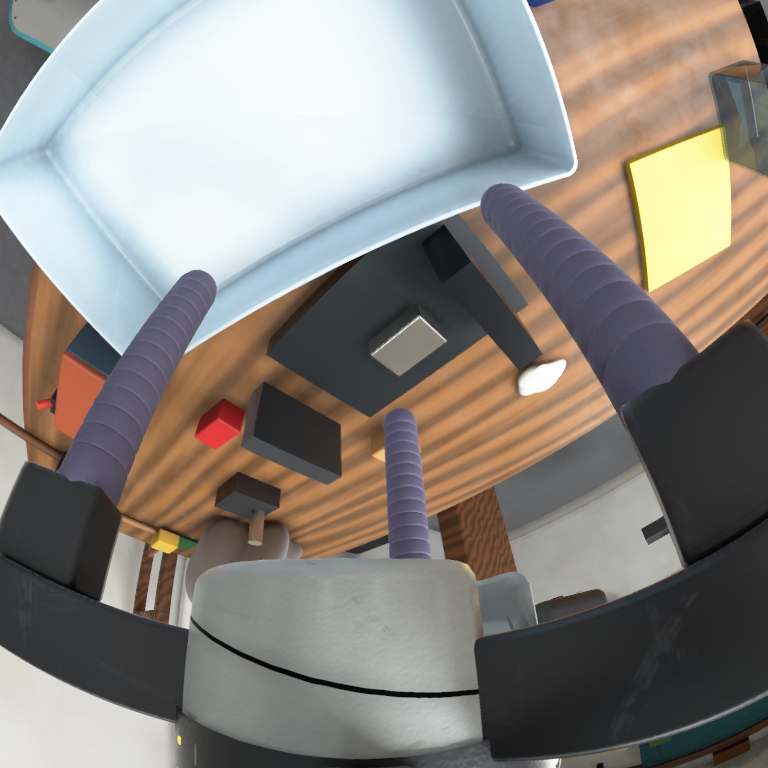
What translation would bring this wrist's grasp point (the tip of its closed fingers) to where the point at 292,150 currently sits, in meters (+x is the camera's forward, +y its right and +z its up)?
(0.044, -0.050, 0.117)

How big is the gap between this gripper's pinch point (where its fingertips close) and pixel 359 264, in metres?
0.102

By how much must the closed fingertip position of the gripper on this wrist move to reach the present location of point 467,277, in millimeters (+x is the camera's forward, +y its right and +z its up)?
(36, 52, 26)

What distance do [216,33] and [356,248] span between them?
0.570 ft

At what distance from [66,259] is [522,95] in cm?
30.1

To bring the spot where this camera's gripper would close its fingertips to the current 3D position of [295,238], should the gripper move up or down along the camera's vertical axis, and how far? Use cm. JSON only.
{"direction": "up", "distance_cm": 7.2}

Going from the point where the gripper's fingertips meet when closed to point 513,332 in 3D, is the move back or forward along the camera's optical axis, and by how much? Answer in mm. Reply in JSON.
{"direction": "forward", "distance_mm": 64}

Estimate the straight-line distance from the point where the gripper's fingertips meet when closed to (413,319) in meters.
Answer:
0.109

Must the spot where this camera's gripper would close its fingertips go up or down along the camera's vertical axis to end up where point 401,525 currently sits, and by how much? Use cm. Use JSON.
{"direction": "down", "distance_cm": 8.7}

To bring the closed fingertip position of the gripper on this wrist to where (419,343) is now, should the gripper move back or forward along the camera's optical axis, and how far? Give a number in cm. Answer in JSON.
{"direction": "forward", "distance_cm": 11.8}

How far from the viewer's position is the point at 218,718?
2.5 cm

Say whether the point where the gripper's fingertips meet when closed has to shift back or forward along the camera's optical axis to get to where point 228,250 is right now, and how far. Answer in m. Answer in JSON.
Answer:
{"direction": "forward", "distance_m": 0.087}

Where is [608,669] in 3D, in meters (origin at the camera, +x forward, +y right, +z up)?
(0.021, 0.022, -0.029)

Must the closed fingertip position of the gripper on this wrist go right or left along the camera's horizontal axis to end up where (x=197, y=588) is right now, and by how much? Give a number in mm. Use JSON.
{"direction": "left", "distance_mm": 22}

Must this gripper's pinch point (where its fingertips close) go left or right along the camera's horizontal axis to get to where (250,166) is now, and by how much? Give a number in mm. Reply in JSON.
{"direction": "left", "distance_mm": 78}

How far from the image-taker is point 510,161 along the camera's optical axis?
0.175m

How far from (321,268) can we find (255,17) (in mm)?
172

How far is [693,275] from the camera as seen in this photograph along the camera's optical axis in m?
0.264

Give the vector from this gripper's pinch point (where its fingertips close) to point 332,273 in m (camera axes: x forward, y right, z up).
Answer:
(0.114, -0.030, 0.053)

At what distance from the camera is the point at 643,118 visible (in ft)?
0.527
